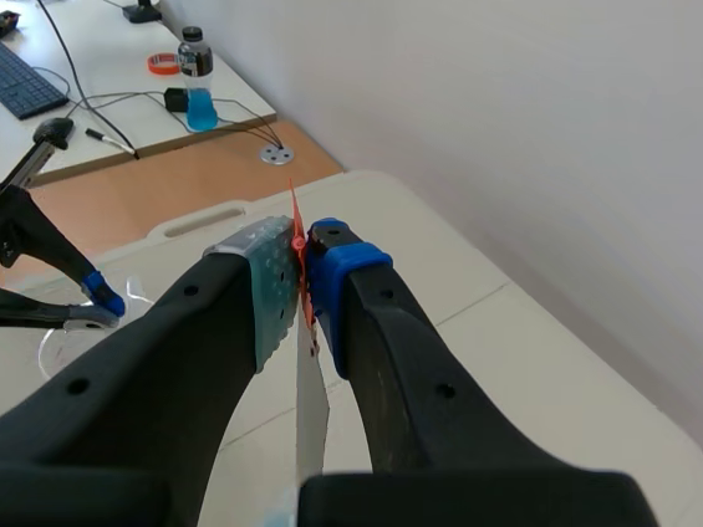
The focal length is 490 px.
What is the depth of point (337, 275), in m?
0.101
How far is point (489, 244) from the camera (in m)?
0.781
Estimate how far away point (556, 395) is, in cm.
47.5
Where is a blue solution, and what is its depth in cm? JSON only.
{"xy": [203, 117], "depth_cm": 109.9}
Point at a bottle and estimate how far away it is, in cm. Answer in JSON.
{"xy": [195, 57], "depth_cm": 98.5}
